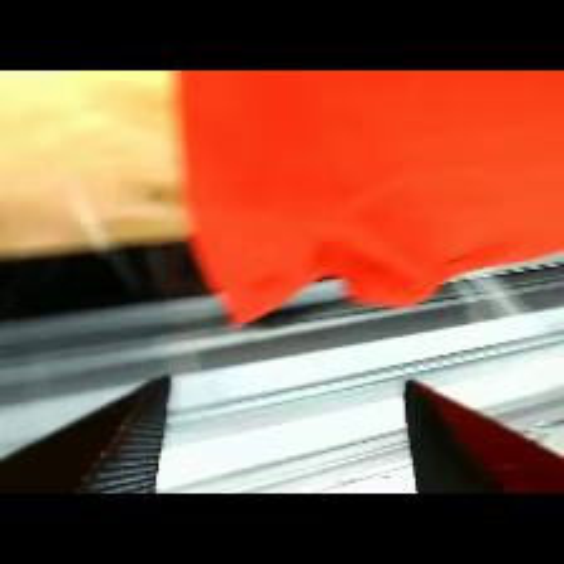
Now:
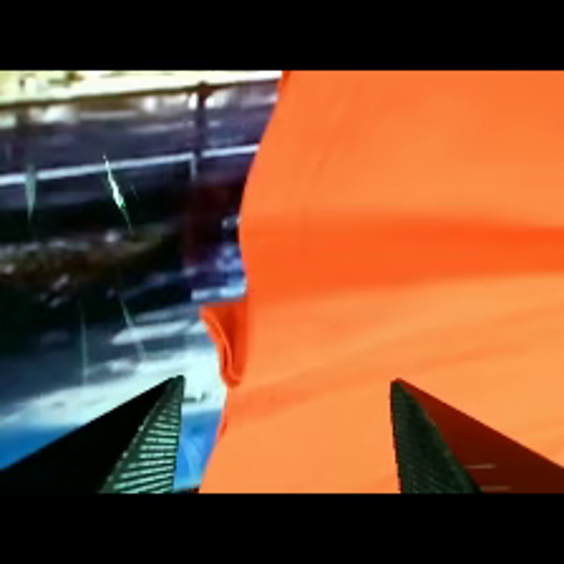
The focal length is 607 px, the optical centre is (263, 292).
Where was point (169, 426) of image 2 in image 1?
on the gripper
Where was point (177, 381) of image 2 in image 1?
on the gripper
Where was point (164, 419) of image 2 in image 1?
on the gripper
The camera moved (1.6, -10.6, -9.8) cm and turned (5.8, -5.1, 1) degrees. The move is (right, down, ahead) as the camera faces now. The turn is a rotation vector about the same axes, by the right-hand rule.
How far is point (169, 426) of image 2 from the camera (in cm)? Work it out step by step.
Same point in image 1: it moves with the camera, so can't triangulate
Depth ≈ 13.7 cm
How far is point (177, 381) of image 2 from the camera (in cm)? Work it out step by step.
Same point in image 1: it moves with the camera, so can't triangulate
Depth ≈ 15.4 cm
